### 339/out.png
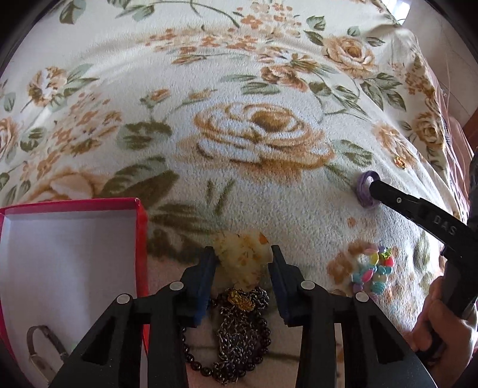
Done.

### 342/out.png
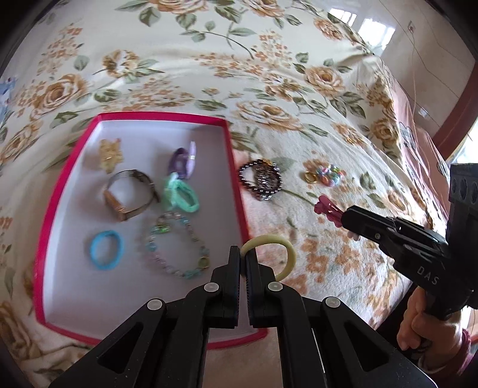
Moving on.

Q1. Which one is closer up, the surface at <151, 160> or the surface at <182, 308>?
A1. That would be the surface at <182, 308>.

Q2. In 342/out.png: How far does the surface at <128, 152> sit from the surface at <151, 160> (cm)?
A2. Best guess: 4.0 centimetres.

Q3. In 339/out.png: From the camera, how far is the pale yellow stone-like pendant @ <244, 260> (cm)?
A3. Approximately 10.8 centimetres.

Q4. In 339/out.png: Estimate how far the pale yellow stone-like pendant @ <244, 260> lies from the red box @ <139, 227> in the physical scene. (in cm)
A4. Estimated: 6.9 centimetres.

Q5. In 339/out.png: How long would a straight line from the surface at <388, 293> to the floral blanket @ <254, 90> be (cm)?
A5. approx 28.7 centimetres

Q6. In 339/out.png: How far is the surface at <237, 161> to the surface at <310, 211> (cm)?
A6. Just about 7.5 centimetres.

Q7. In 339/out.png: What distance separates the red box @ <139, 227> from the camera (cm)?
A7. Roughly 10.4 centimetres.

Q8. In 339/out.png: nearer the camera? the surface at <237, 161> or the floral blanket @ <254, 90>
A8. the surface at <237, 161>

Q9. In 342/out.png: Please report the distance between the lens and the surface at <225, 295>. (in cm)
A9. Roughly 7.4 centimetres.

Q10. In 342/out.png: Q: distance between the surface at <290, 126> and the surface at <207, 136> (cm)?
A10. roughly 19.0 centimetres

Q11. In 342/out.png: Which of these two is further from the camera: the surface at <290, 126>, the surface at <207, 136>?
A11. The surface at <290, 126>, it's more distant.

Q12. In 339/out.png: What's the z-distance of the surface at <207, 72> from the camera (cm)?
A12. 22.0 centimetres or so.

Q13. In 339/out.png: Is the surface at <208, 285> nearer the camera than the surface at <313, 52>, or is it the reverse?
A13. the surface at <208, 285>

